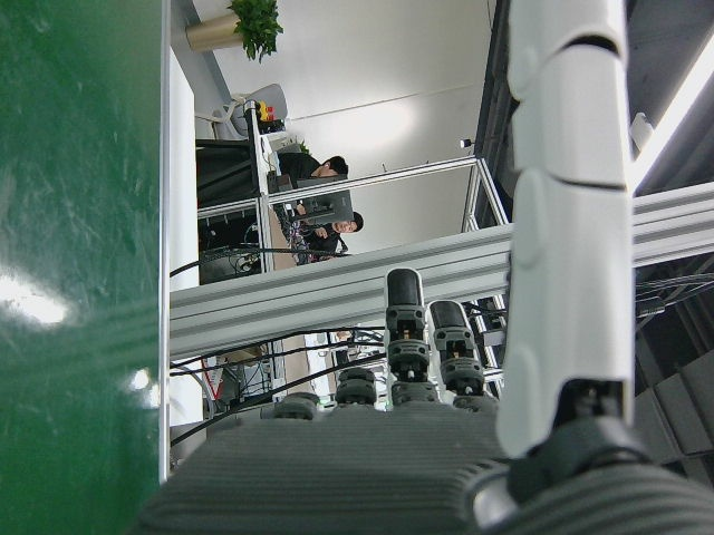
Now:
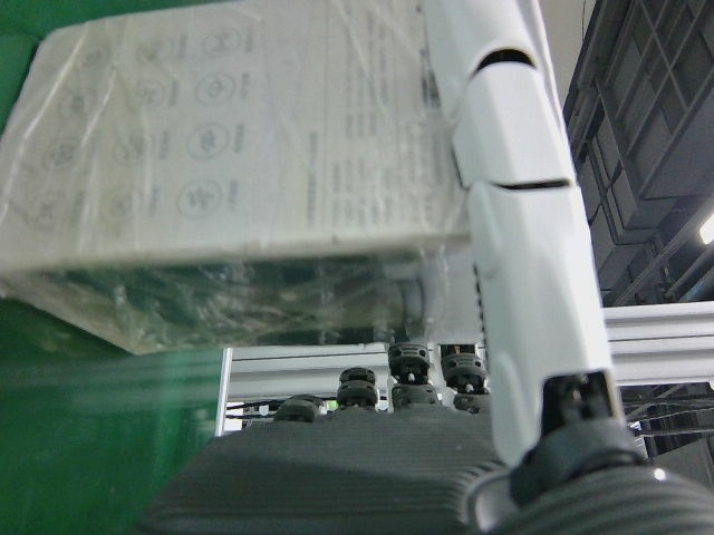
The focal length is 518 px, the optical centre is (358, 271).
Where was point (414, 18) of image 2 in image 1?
out of view
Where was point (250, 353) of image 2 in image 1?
[191, 311]
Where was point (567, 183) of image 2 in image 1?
moved
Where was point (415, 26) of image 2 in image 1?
out of view
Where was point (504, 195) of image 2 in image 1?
moved
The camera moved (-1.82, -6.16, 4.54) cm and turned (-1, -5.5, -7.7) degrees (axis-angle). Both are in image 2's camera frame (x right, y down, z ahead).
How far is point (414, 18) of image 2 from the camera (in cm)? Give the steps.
In image 1: out of view, so can't triangulate
Depth ≈ 14.3 cm
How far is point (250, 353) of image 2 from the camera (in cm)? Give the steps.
In image 1: (191, 311)
Lens distortion: small
Corrected for the turn = (191, 311) rotated by (1, 5.5, 7.7) degrees = (241, 282)
Parallax in y = 282 − 353 = -71 px
Pixels from centre = 282 − 271 = 11 px
Depth = (focal length × move down − pixels from centre × move ahead) / parallax = (518 × (-6.16) − 11 × 4.54) / (-71) = (-3190.88 − 49.94) / (-71) = -3240.82 / (-71) = 45.6 cm
